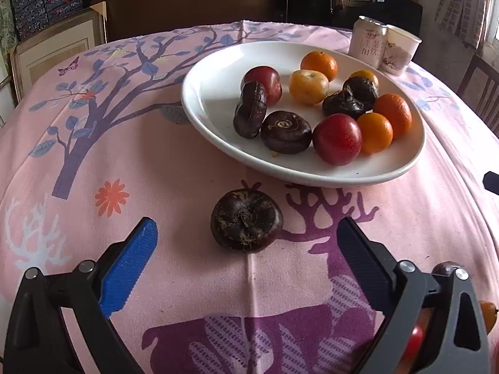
Who's farther from the camera here, the paper cup at x=402, y=43 or the dark brown fruit at x=246, y=218?

That would be the paper cup.

Who's farther from the camera here, the orange at x=392, y=106 or the white plate at x=211, y=91?

That would be the white plate.

how far between the orange at x=392, y=106 and the white plate at x=211, y=91
Give it in centimetres.

~18.1 centimeters

